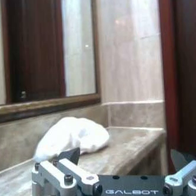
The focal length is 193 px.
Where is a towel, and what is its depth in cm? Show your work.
Location: (73, 136)
Opposite edges: (39, 142), (106, 129)
Span in pixels = √((106 − 39)² + (142 − 129)²) = 68 px
Real span ≈ 28.8 cm
Distance = focal length × real span / span in pixels = 193 × 28.8 / 68 = 81.7 cm
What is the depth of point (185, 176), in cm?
14.1
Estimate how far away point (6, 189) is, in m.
0.549
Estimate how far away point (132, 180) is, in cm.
13.7
